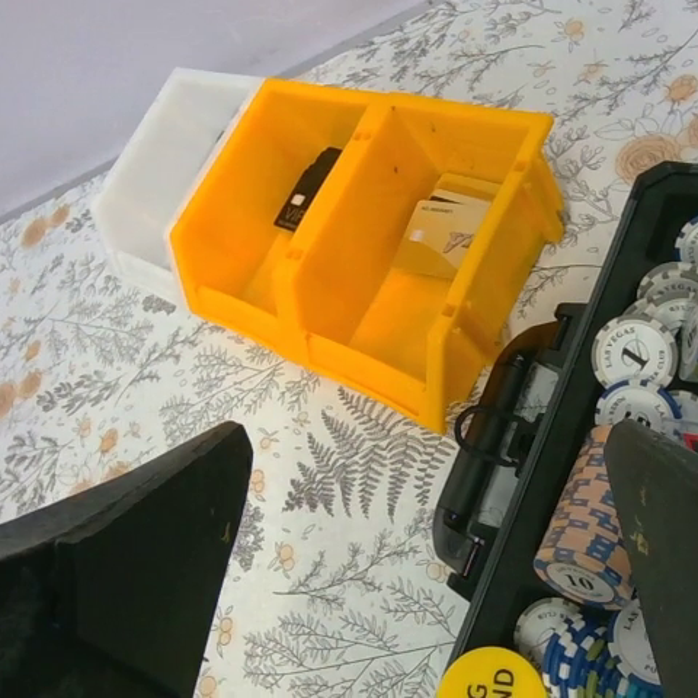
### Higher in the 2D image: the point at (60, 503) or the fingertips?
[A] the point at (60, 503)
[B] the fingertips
[B] the fingertips

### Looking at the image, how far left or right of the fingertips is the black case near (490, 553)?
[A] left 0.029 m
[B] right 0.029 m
[B] right 0.029 m

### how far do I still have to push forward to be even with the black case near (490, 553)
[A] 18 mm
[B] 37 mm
[B] 37 mm

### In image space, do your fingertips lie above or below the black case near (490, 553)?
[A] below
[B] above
[B] above

